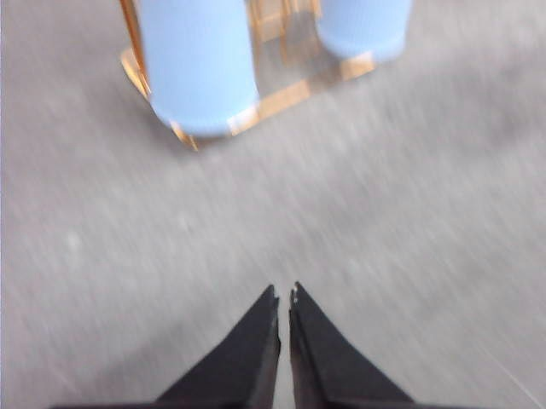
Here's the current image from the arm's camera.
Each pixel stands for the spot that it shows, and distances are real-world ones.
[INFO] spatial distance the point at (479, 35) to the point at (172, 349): 47 centimeters
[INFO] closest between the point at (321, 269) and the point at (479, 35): The point at (321, 269)
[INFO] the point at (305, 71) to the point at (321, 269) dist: 22 centimeters
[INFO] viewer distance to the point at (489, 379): 24 centimeters
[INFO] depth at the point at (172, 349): 24 centimeters
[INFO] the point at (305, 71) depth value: 40 centimeters
